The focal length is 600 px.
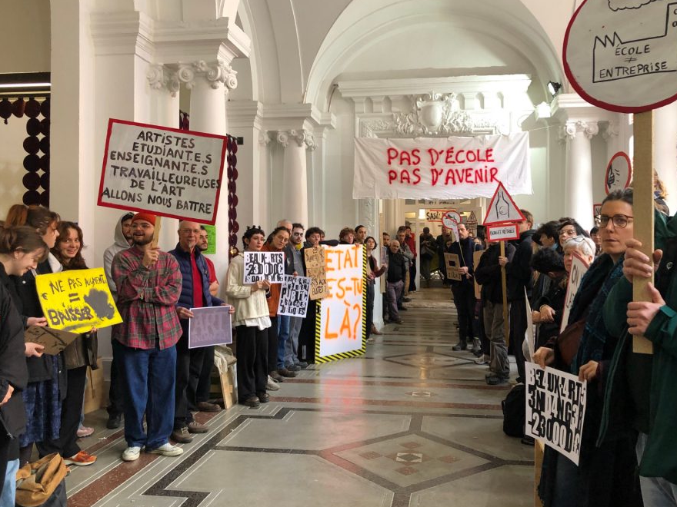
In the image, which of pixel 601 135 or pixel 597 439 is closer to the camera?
pixel 597 439

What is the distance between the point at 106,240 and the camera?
6447mm

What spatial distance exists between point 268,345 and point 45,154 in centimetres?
331

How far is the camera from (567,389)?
250cm

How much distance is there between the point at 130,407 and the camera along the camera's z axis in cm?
455

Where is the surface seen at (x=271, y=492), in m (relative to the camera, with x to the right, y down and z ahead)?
(-0.44, 1.57, 3.98)

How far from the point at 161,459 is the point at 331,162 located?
34.4 ft

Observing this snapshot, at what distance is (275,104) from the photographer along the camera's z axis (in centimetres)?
1216

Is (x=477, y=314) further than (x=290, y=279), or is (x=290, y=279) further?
(x=477, y=314)

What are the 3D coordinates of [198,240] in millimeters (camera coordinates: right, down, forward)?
(-1206, -117, 5172)

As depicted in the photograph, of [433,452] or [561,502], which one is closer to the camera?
[561,502]

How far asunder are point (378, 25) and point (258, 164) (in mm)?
4448

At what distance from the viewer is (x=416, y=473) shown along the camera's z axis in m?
4.29

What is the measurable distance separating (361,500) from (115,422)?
8.64ft

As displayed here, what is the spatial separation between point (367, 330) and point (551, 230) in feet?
18.4

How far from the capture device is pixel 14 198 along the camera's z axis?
26.9 ft

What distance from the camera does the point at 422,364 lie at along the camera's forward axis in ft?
27.0

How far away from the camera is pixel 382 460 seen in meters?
4.55

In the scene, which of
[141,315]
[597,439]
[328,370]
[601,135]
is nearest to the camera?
[597,439]

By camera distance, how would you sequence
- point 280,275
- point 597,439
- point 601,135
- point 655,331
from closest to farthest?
point 655,331, point 597,439, point 280,275, point 601,135

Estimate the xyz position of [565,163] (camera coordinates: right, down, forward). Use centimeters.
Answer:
(454, -181, 1176)

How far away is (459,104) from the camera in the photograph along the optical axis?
13.6m

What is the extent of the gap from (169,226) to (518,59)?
974 centimetres
